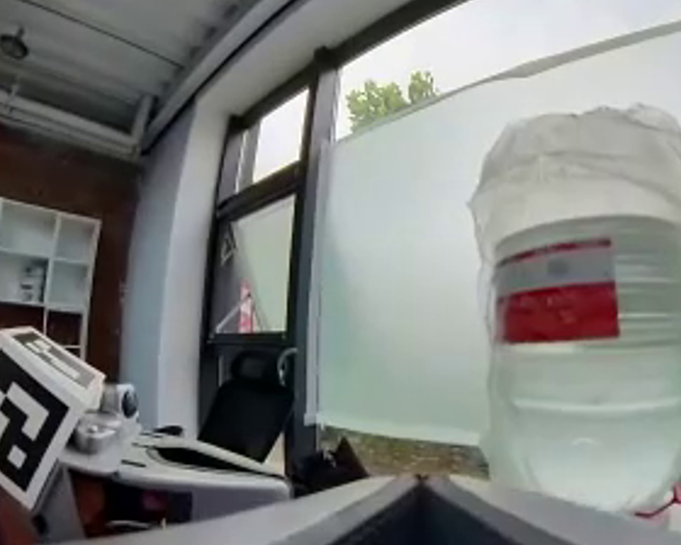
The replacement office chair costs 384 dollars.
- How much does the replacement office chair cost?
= 384 dollars
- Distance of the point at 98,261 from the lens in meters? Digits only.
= 2.59
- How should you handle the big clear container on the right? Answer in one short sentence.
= Grip it firmly around the body and keep it upright, without squeezing too hard.
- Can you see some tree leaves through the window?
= Yes, near the top.
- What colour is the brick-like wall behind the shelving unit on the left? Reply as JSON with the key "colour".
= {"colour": "brown"}
